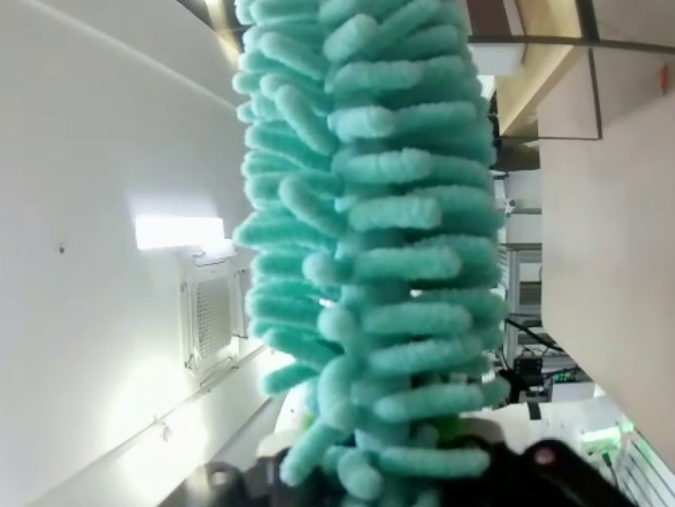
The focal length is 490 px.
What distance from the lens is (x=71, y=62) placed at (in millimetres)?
1857

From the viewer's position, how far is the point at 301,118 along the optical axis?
0.104m

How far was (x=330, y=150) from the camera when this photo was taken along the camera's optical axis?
106 mm

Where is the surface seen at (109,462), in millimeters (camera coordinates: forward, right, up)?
(2104, -1133, -1047)

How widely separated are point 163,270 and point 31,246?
97.0 cm

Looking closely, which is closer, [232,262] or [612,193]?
[612,193]

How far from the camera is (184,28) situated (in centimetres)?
275.8

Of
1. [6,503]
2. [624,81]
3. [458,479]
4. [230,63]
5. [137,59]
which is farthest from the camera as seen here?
[230,63]

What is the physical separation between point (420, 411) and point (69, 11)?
2363mm

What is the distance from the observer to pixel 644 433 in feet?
1.419

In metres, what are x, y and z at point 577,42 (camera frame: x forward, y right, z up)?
(0.256, 0.149, 0.129)

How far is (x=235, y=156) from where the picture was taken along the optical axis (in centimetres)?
348.9

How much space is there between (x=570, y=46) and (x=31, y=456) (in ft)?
7.244

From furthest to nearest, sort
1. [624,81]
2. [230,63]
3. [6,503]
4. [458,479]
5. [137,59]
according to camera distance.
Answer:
[230,63] > [137,59] > [6,503] > [624,81] > [458,479]

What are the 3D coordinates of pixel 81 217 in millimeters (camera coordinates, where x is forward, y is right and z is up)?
(2002, -1159, 165)

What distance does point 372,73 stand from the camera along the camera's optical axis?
99 mm

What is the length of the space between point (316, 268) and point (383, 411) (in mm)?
33

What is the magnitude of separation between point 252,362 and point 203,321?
0.843m

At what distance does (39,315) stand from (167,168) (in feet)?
3.994

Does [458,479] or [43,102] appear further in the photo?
[43,102]

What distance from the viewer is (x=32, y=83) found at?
165.4 cm

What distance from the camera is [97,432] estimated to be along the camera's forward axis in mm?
2052

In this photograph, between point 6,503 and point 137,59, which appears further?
point 137,59
